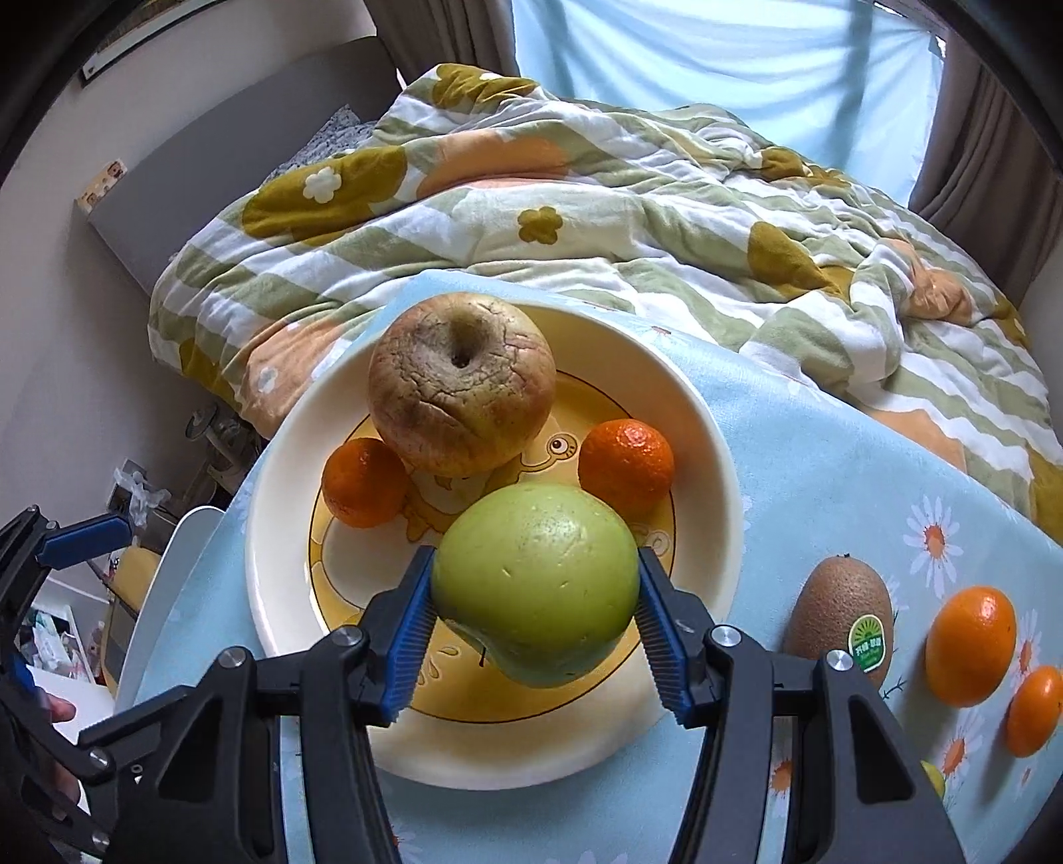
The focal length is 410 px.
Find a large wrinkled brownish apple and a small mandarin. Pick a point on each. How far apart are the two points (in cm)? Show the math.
Large wrinkled brownish apple: at (461, 382), depth ≈ 12.9 cm
Small mandarin: at (364, 481), depth ≈ 14.6 cm
Offset across the image ≈ 5.3 cm
Depth offset = 14.6 - 12.9 = 1.7 cm
Straight-line distance = sqrt(offset across the image^2 + depth offset^2) = sqrt(5.3^2 + 1.7^2) = 5.6 cm
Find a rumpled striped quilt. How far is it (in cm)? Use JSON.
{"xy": [598, 220], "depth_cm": 49.8}
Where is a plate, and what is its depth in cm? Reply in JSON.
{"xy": [279, 598], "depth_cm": 14.1}
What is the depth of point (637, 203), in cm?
48.6
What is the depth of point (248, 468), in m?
0.920
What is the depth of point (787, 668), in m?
0.065
